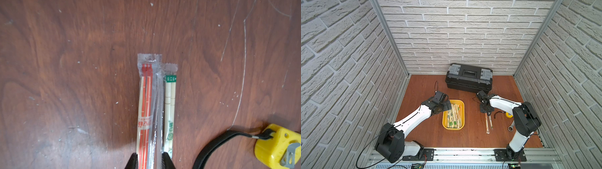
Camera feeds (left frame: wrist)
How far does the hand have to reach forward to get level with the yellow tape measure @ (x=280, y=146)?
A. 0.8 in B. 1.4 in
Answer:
B
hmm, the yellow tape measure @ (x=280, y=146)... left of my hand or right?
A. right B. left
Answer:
A
